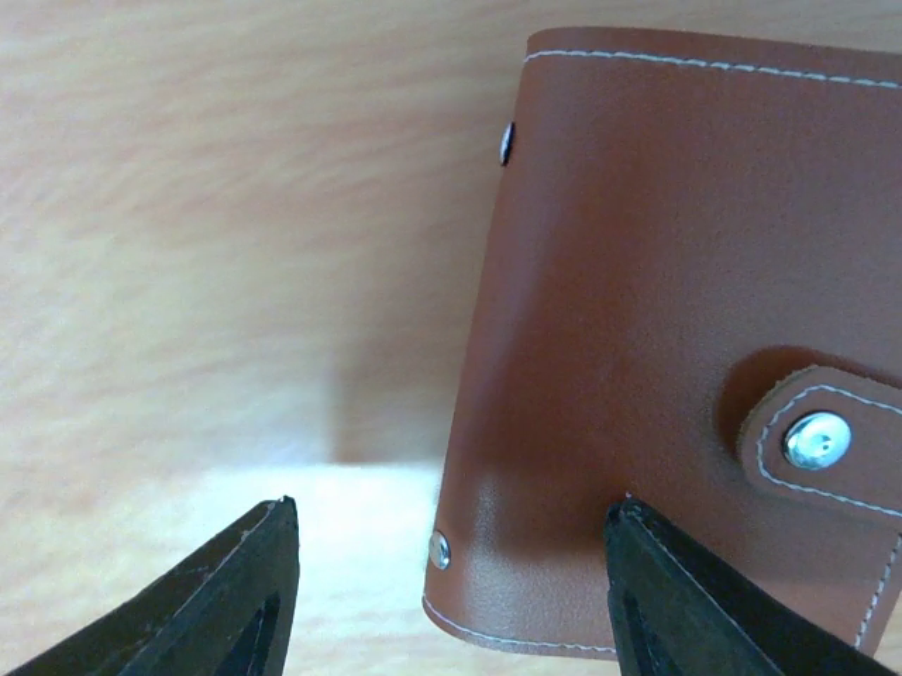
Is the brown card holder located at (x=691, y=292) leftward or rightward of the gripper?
Right
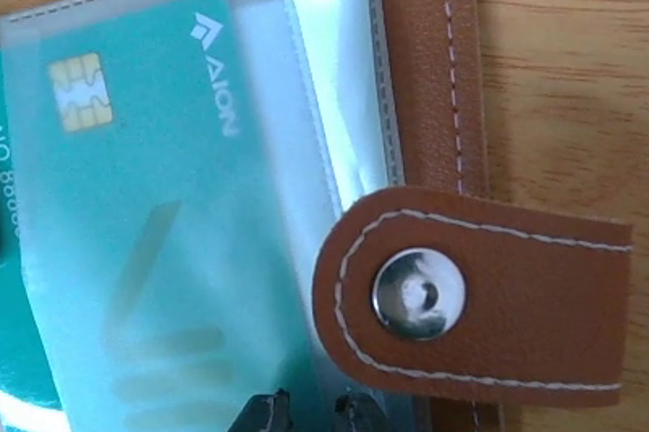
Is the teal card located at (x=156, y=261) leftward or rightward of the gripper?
Left
